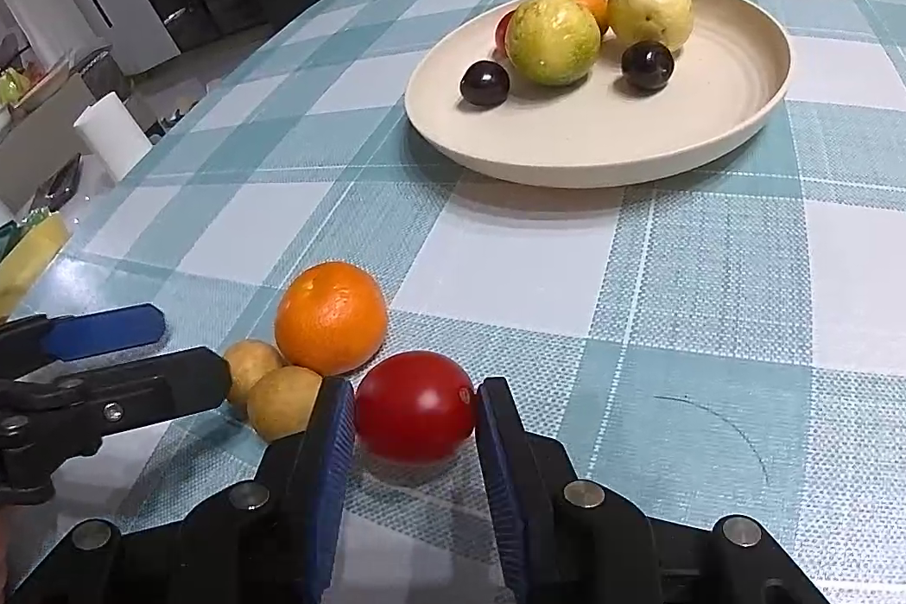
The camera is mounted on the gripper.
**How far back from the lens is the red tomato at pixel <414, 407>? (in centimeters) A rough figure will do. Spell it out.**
Twelve centimetres.

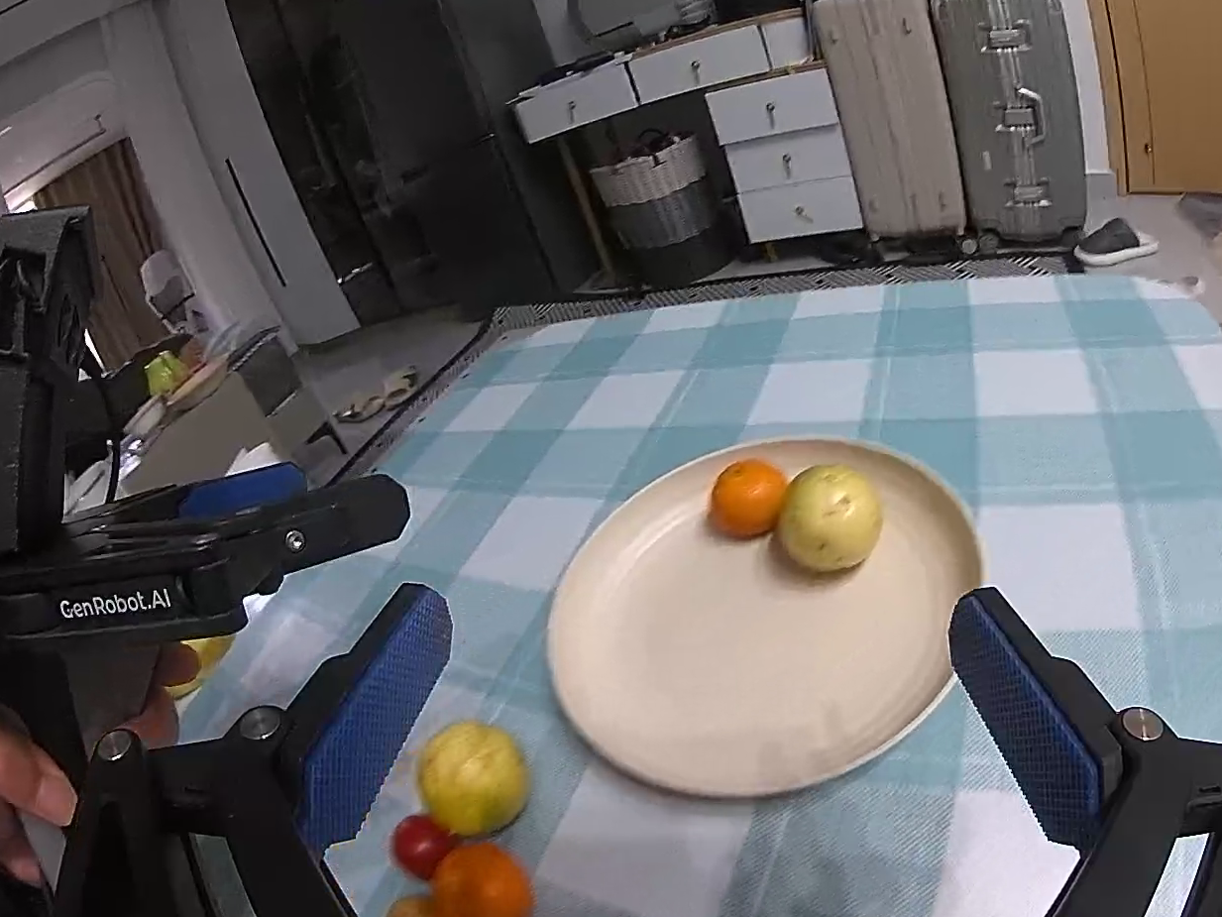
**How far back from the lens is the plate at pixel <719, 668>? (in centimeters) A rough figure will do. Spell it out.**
Twenty-five centimetres.

